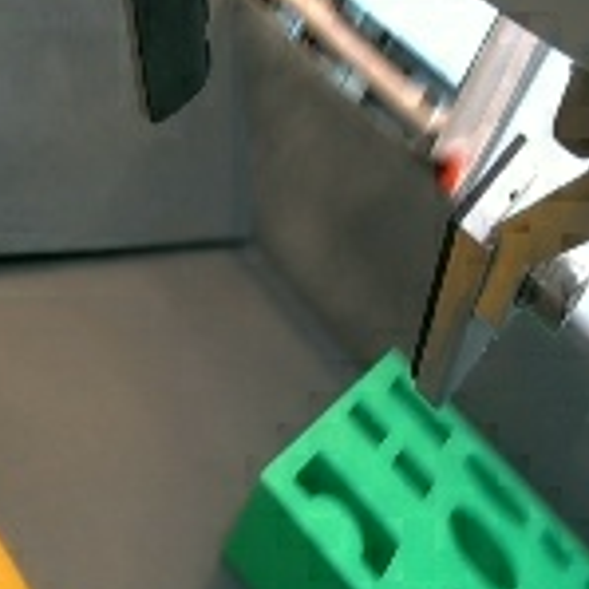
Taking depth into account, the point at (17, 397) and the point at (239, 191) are 0.333 m apart.
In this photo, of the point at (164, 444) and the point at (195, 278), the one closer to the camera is the point at (164, 444).
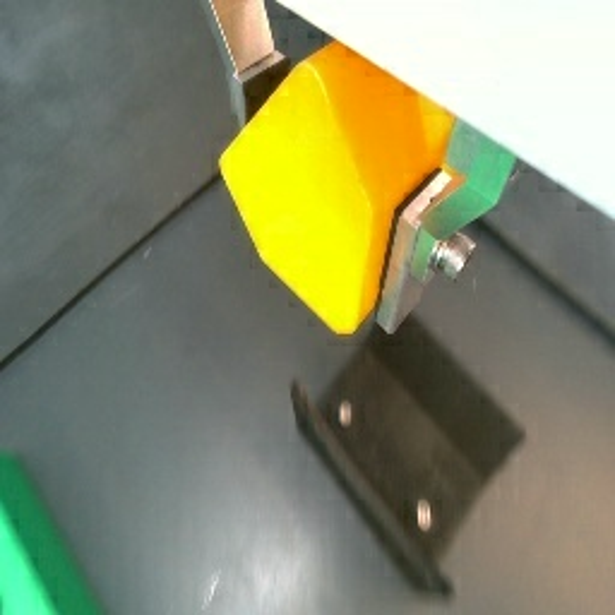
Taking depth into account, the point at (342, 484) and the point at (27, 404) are 0.270 m apart.
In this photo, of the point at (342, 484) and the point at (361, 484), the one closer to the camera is the point at (361, 484).
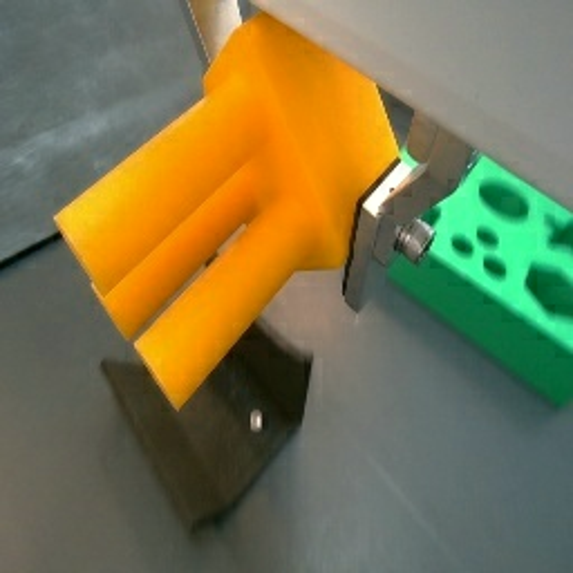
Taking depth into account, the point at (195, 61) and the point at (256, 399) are 0.360 m apart.
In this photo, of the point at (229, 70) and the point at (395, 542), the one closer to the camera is the point at (229, 70).
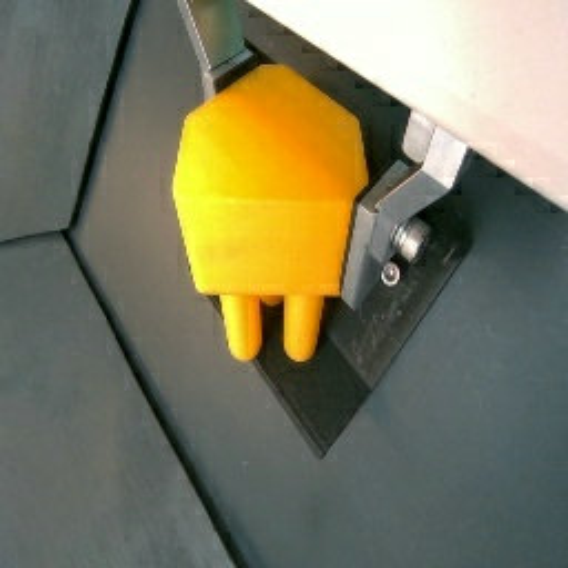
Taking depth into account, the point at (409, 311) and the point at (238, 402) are 0.133 m apart.
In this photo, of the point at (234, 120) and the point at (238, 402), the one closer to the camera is the point at (234, 120).
